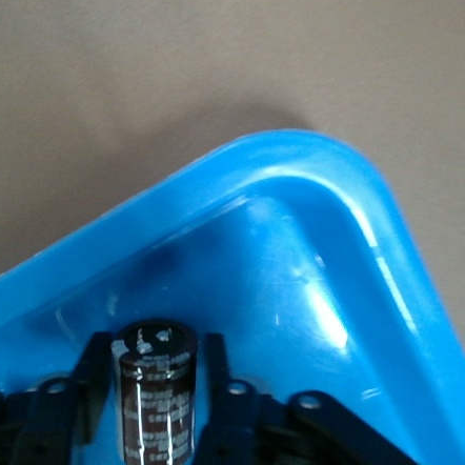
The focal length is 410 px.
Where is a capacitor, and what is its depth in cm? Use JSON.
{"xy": [154, 349], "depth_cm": 13.7}
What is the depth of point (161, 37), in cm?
13.2
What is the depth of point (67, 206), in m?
0.147
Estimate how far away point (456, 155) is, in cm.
14.2
